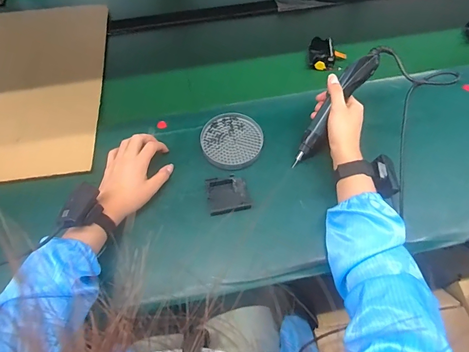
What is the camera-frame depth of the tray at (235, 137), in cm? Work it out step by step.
Edges: (199, 141), (263, 141)
Physical span parallel to the image plane ≈ 12.1 cm
Apparent span = 263 − 199 = 64 px
Focal length ≈ 330 px
Depth = focal length × physical span / apparent span = 330 × 12.1 / 64 = 62.4 cm
